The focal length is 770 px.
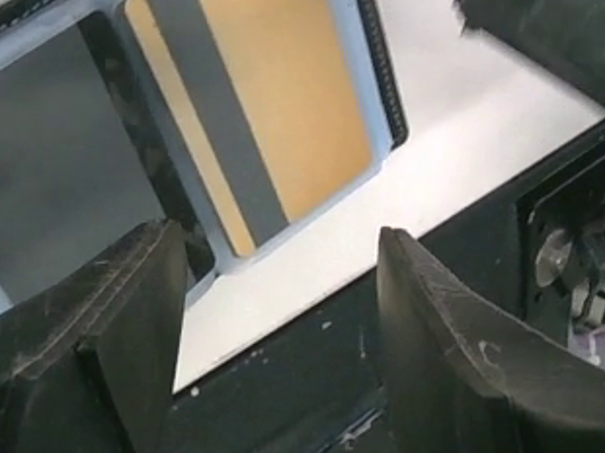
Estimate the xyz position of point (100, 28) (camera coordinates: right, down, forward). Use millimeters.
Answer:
(-47, -47, 176)

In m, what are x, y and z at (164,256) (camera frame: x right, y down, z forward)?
(-0.023, 0.005, 0.132)

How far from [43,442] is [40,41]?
0.12 m

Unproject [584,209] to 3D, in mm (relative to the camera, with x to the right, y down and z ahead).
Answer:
(140, -9, 380)

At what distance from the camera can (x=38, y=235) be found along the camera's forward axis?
18.3 centimetres

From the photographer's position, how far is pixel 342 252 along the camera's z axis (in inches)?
10.96

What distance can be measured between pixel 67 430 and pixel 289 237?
0.16 meters

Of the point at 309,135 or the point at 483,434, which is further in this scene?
the point at 309,135

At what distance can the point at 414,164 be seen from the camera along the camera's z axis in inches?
11.30

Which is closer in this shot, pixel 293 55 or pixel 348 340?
pixel 293 55

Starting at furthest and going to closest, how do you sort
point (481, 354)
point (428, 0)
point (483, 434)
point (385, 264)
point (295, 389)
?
point (295, 389), point (428, 0), point (385, 264), point (481, 354), point (483, 434)

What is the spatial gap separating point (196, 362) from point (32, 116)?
0.351ft

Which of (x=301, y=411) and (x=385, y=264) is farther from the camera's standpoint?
(x=301, y=411)

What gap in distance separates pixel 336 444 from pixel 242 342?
76mm

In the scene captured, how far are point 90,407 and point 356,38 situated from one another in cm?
16.1

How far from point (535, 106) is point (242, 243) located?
0.552 ft

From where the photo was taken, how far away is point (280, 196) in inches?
8.97

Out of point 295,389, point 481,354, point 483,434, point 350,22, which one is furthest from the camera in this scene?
point 295,389

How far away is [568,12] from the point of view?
13.7 centimetres

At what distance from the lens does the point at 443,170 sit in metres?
0.30

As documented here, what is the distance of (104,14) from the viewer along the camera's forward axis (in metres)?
0.17

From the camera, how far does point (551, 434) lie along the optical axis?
0.05m

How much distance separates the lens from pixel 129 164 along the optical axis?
0.637ft
